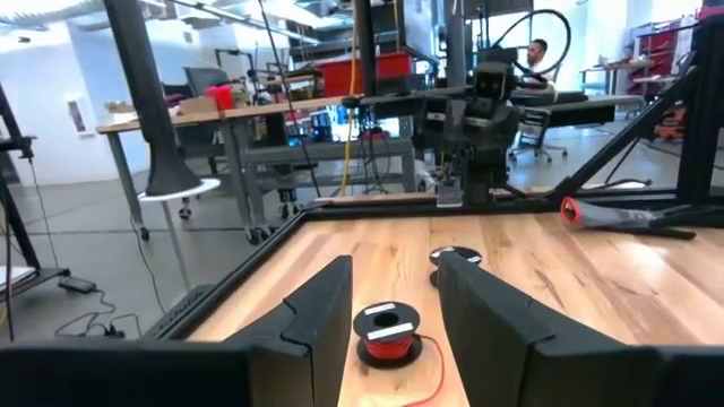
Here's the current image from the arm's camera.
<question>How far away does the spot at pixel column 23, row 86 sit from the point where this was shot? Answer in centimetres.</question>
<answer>Approximately 466.7 centimetres.</answer>
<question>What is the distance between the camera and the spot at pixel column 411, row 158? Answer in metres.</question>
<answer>About 2.339 metres.</answer>
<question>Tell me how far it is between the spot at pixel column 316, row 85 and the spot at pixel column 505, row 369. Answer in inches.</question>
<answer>I'd say 101.4 inches.</answer>
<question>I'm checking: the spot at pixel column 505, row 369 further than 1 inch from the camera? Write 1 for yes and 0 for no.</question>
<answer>1</answer>
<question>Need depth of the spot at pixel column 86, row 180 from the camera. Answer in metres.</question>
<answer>I'd estimate 5.171 metres.</answer>
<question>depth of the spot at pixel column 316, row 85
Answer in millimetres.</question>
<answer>Close to 2471 millimetres.</answer>
